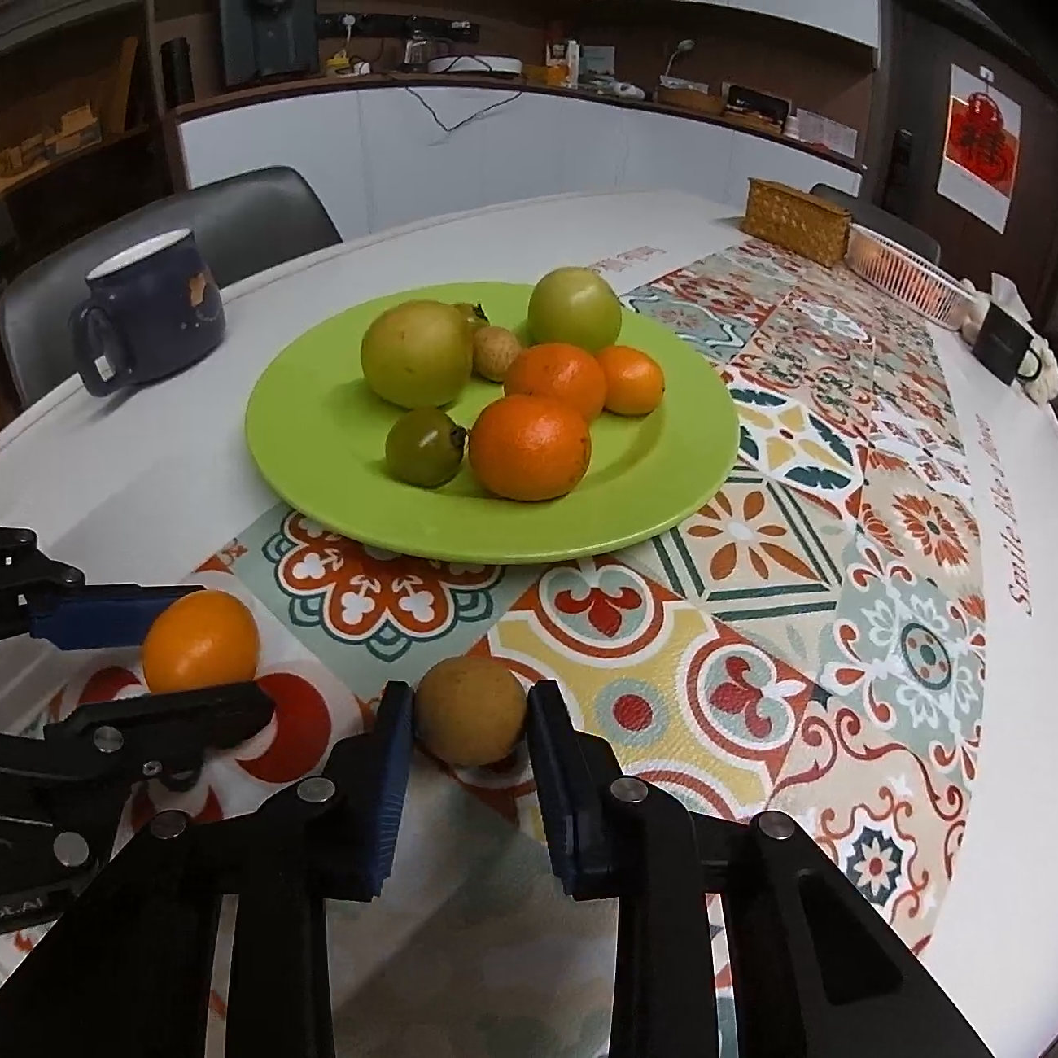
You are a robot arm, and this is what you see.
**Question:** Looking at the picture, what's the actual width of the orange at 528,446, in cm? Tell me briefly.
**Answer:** 4.0 cm wide.

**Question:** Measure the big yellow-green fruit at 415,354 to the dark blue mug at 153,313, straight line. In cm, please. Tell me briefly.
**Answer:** approx 18.8 cm

